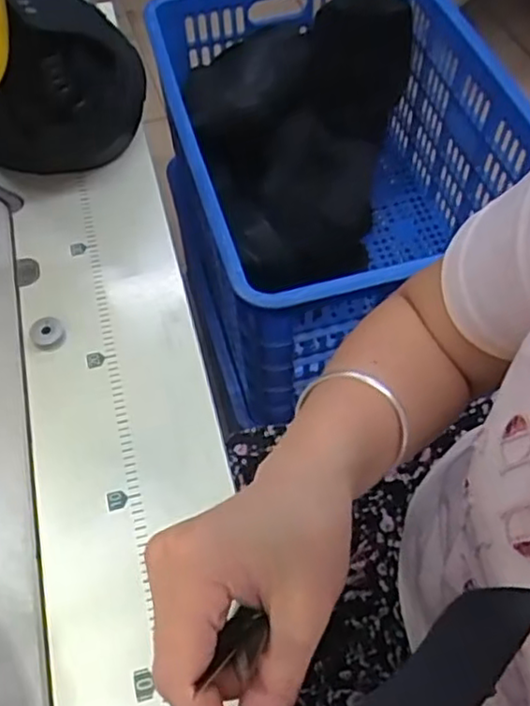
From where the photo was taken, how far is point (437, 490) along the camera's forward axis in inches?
19.08

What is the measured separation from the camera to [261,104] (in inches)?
37.52

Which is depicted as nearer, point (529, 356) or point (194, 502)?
point (529, 356)

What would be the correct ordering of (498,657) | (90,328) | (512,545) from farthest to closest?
1. (90,328)
2. (512,545)
3. (498,657)

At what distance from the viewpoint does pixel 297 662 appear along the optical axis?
0.24 meters

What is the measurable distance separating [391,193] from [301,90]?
27.4cm

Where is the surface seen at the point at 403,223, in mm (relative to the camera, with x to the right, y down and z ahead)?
(224, -209, 1098)

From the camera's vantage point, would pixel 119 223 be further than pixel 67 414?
Yes

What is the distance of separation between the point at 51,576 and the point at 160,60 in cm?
86.9

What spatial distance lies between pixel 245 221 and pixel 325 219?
139mm

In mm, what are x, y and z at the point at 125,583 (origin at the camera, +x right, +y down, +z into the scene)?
(-76, 125, 368)

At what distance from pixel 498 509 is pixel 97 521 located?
217mm

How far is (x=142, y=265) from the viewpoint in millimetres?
489

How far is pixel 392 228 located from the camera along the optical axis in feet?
3.57

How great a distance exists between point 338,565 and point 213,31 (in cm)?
94.7

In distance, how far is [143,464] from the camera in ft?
1.33

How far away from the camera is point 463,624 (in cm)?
23.8

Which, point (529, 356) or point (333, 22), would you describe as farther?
point (333, 22)

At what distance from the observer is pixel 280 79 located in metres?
0.95

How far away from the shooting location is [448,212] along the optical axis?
103.9 centimetres

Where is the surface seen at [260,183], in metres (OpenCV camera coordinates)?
(-0.006, -0.246, 0.979)

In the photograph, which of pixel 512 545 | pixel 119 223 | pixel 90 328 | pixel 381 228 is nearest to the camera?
pixel 512 545

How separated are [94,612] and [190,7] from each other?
872 mm
